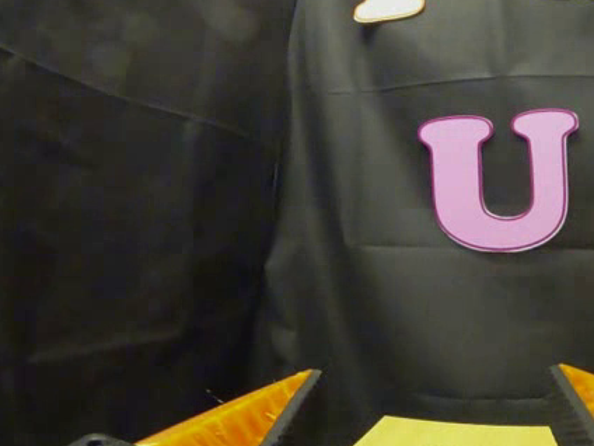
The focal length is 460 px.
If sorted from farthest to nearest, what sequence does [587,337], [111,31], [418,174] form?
[418,174]
[587,337]
[111,31]

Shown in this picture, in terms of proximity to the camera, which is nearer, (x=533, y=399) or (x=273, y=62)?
(x=533, y=399)

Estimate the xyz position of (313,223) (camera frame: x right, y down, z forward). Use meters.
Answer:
(0.035, 0.002, 0.995)

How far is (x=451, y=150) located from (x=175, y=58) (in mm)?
548

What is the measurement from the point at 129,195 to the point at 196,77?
276mm

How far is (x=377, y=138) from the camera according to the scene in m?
0.916

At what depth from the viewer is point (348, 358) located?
0.971 m

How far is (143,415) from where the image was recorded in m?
0.574

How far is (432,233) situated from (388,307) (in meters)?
0.205

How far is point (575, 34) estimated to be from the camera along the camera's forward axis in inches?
25.70

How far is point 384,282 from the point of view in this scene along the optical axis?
90.5 centimetres

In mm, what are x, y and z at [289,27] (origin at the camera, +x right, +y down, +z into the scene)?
(-45, -539, 1012)

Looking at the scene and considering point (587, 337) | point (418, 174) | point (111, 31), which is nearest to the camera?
point (111, 31)

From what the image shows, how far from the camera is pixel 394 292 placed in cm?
89.3

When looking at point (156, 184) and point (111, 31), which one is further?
point (156, 184)

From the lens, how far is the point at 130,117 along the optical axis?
620 mm

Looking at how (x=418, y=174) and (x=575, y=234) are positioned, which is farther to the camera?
(x=418, y=174)

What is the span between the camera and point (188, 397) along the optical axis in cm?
68.4

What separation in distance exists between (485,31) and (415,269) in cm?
57.7

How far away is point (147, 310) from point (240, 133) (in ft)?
1.431

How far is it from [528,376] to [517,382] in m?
0.027

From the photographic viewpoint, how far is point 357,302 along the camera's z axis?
0.950 m

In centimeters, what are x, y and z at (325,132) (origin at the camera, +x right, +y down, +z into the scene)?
(6.2, -23.4, 100.4)
